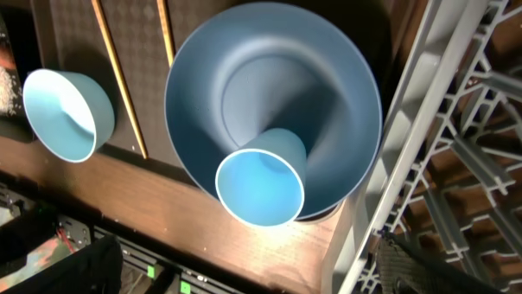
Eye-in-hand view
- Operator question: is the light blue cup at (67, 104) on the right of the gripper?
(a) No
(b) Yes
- a
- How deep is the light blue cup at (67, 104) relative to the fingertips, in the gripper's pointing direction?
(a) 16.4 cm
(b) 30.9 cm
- b
